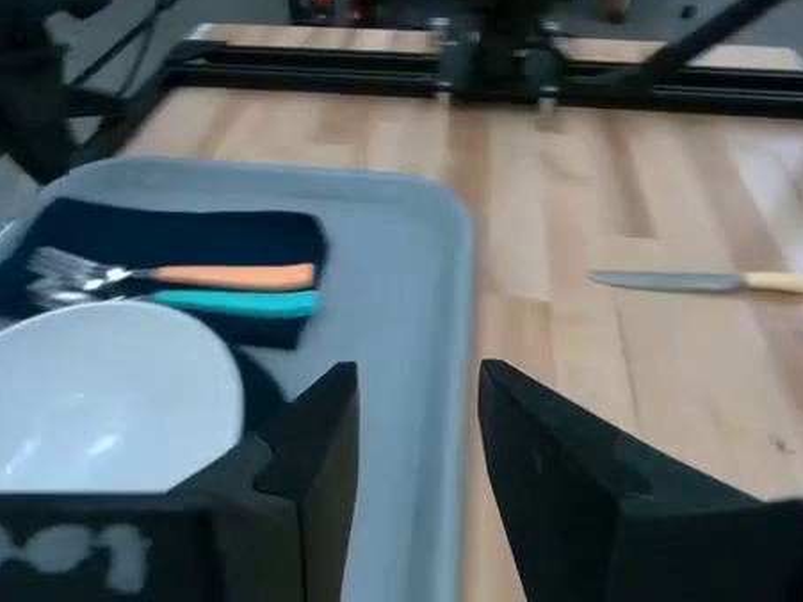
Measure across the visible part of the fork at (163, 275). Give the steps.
Actual size ~ 20.5 cm
Endpoints: (27, 266), (309, 285)
Size in pixels = sqrt((309 - 27)**2 + (285 - 266)**2) = 283 px
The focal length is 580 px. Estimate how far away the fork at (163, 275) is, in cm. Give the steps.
Depth = focal length * actual size / size in pixels = 580 * 20.5 / 283 = 42.0 cm
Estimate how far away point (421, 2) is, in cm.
280.7
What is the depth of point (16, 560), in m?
0.035
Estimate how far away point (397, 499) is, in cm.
30.3
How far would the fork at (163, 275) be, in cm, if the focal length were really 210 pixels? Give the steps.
Depth = focal length * actual size / size in pixels = 210 * 20.5 / 283 = 15.2 cm
